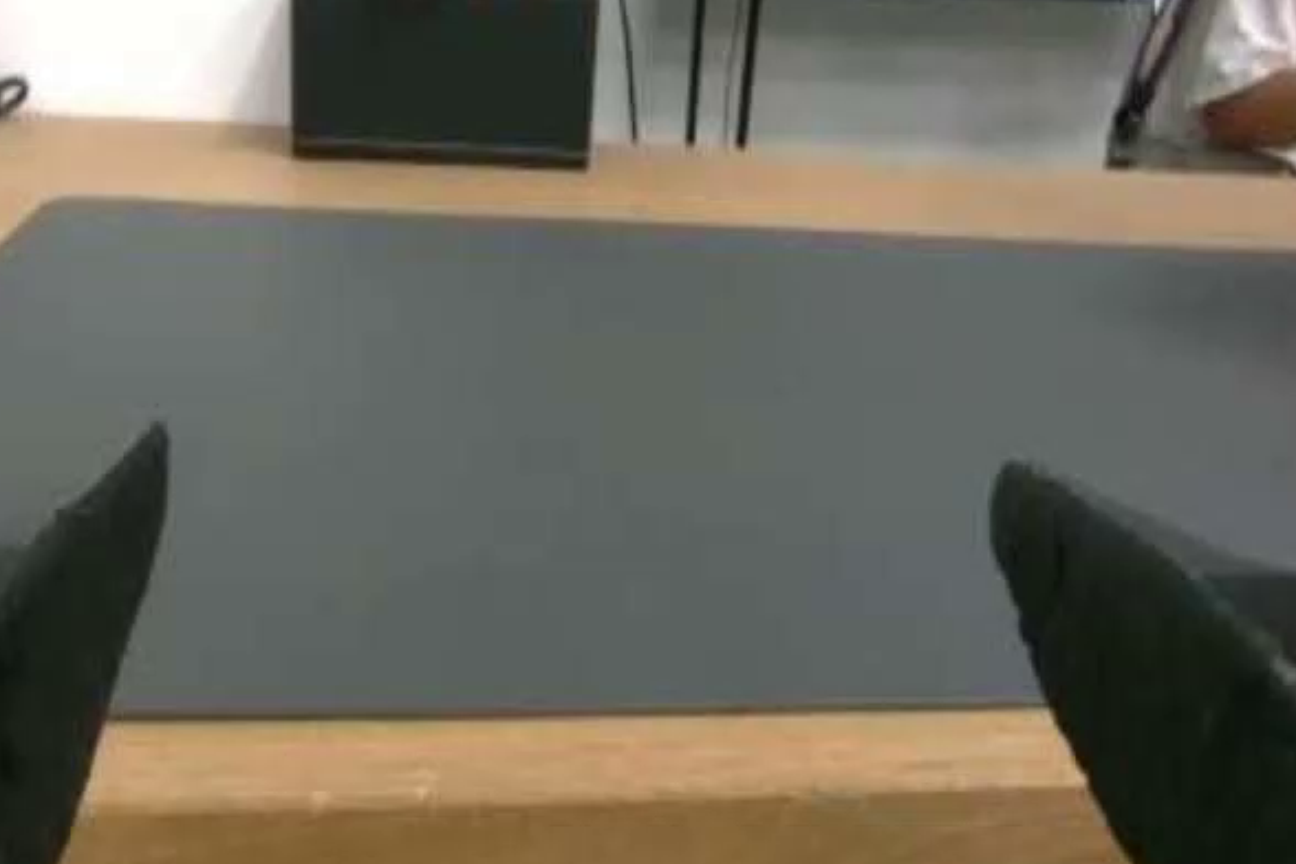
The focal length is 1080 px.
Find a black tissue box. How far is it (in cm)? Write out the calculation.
Pixel: (461, 65)
Endpoints: (291, 54), (595, 66)
Apparent size = √((595 − 291)² + (66 − 54)²) = 304 px
Physical size ≈ 19.6 cm
Depth = focal length × physical size ÷ apparent size = 1080 × 19.6 ÷ 304 = 69.6 cm
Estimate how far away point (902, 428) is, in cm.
37.6
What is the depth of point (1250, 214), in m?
0.764
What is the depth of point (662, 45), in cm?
289.0
